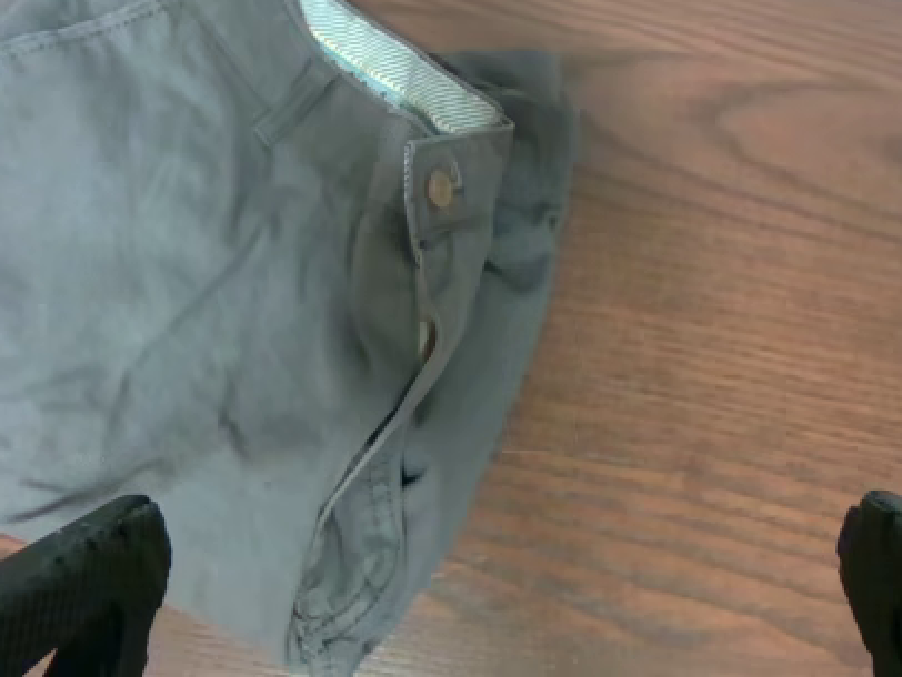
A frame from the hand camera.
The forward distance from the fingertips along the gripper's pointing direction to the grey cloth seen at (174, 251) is 18.8 cm.
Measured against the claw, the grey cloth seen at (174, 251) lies left.
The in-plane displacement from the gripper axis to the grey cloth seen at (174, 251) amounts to 13.1 cm to the left and 4.3 cm down.
